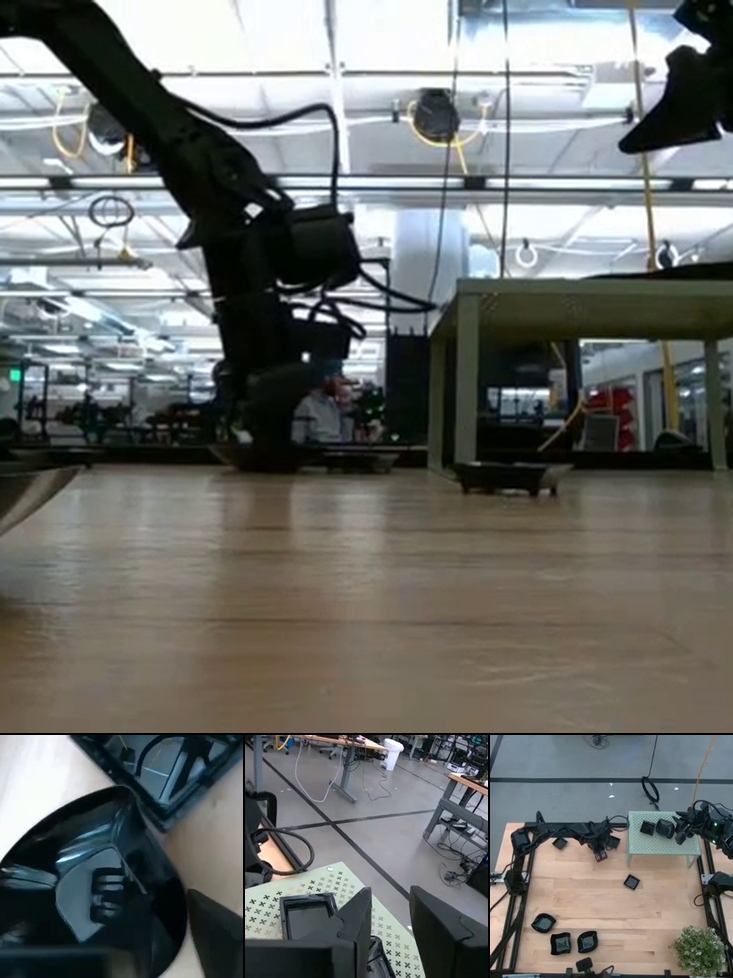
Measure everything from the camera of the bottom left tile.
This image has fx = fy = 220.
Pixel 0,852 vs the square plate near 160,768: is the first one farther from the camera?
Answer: yes
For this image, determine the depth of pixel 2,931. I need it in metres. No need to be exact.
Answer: 0.11 m
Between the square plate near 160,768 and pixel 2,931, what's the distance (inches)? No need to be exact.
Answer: 4 in
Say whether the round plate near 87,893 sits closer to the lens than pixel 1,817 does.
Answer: yes
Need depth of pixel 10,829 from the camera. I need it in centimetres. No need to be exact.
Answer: 13 cm
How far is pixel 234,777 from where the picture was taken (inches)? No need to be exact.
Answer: 4 in
